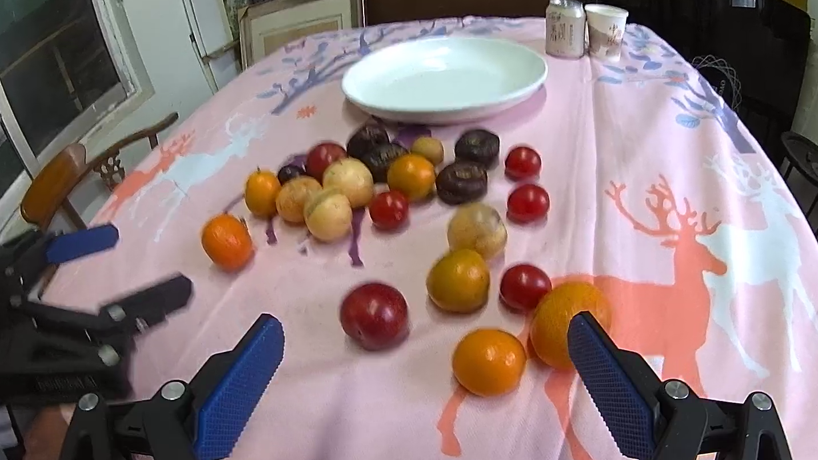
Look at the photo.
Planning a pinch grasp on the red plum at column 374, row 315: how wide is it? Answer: roughly 3.8 centimetres
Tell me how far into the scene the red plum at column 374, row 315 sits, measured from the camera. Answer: roughly 17.9 centimetres
